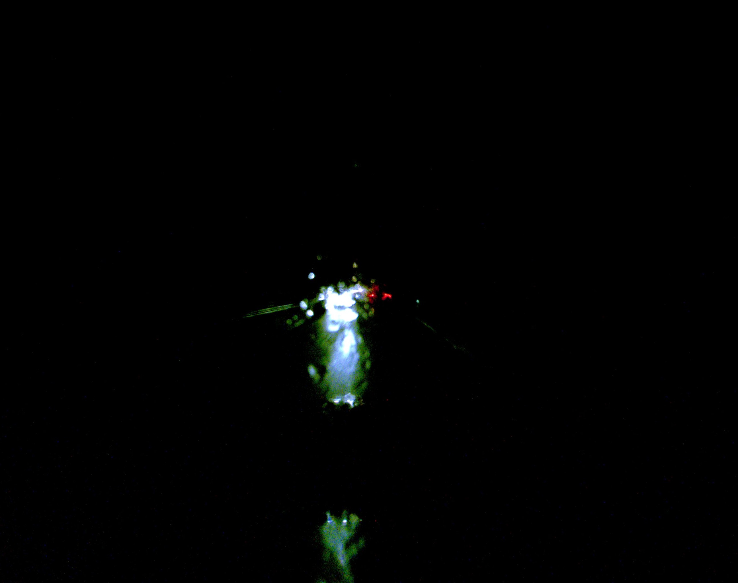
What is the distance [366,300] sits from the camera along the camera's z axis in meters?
31.2

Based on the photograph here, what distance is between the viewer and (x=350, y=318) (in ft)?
46.7

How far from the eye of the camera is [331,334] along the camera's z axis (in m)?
9.54

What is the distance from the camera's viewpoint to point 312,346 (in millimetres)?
7350

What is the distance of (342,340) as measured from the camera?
26.2 feet

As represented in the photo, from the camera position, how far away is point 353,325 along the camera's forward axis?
11.8 m

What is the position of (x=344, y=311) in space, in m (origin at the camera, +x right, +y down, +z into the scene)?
(-2.78, 2.02, 25.64)

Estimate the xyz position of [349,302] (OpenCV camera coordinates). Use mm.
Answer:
(-2317, 1169, 25847)

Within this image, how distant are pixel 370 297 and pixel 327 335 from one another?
22.1 m

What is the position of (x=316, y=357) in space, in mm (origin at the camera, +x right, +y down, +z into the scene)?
(-1342, 1564, 6468)

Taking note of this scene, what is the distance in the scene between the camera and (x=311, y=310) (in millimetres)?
22697

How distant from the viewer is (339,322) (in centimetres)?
1225

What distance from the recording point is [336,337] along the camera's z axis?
28.6 ft

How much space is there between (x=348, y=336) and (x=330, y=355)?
2357 millimetres
